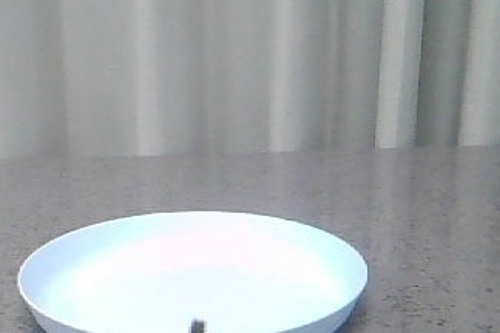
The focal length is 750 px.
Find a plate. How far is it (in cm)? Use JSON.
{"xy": [116, 287], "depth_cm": 42.9}
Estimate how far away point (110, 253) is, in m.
0.46
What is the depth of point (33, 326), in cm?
38.6
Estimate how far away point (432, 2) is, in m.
0.73
